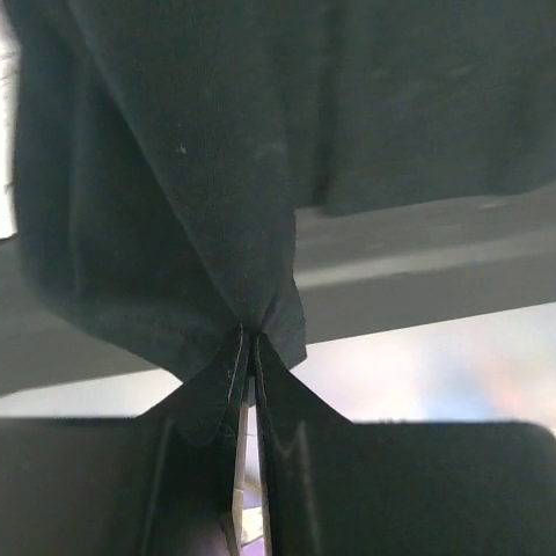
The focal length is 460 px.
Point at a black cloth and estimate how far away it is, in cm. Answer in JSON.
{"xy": [165, 80], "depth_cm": 12.2}
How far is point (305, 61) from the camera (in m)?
0.135
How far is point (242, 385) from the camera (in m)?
0.095
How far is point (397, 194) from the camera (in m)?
0.189
